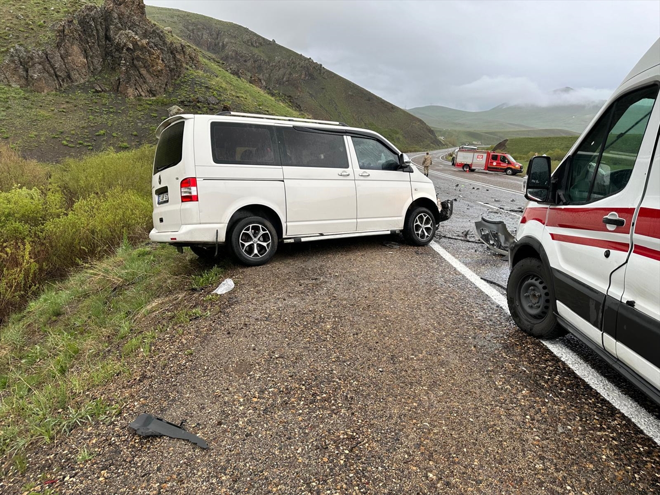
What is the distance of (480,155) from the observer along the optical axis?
1400 inches

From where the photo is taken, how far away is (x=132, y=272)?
23.0 feet

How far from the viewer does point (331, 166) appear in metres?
6.04

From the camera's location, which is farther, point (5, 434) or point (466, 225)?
point (466, 225)

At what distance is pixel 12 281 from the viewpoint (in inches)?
299

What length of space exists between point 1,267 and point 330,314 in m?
7.86

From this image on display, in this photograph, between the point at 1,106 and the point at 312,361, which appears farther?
the point at 1,106

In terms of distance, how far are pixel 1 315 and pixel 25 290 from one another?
2.45 ft

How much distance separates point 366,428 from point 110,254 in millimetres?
8856

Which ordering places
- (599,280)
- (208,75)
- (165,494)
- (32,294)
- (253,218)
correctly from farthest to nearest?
(208,75) > (32,294) > (253,218) > (599,280) > (165,494)

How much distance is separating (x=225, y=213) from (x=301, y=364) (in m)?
2.80

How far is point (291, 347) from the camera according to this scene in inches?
136

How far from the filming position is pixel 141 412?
107 inches

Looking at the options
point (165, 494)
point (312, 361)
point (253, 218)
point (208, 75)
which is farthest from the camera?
point (208, 75)

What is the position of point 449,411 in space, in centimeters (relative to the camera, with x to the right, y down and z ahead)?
(83, 114, 258)

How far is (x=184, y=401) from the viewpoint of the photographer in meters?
2.79

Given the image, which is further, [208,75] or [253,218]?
[208,75]

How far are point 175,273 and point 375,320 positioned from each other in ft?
11.9

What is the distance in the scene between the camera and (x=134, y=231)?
9914 mm

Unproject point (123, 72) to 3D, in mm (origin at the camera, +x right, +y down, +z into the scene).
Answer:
(-24827, -21058, 44312)

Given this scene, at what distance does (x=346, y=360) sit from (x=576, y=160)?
2509 millimetres

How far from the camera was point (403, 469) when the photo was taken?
6.91 ft

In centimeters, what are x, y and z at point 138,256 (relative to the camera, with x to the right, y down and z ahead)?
(-415, 18, 798)
